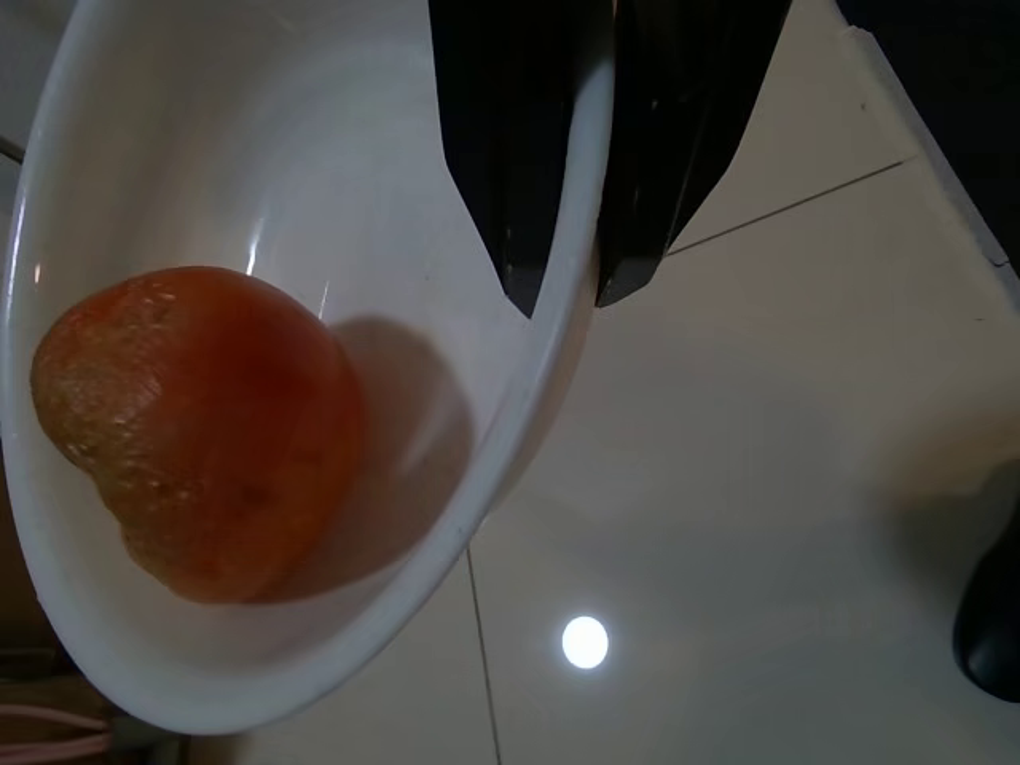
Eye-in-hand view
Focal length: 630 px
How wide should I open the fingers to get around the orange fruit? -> Around 5.0 cm
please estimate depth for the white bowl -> Around 11.9 cm
